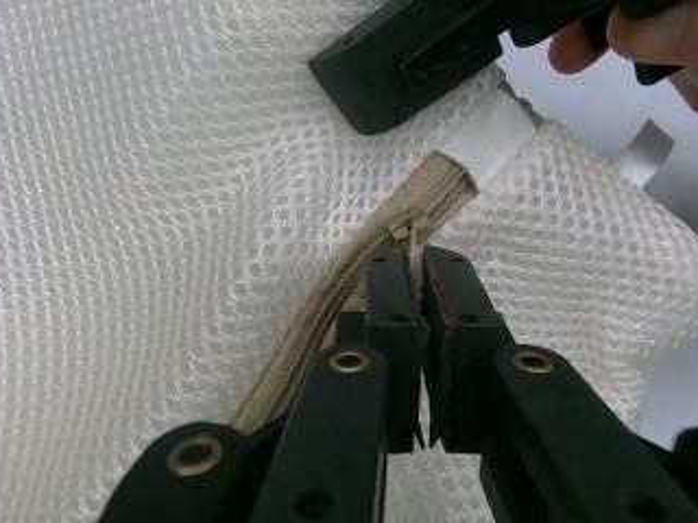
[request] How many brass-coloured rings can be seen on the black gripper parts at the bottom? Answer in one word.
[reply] Three
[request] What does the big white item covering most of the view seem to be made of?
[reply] It seems to be made of a mesh fabric with lots of little holes.
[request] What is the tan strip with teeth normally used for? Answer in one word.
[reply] Fastening
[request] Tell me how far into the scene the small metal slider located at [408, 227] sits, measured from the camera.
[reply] Estimated at 0.131 meters.
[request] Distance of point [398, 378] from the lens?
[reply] 0.078 meters or so.
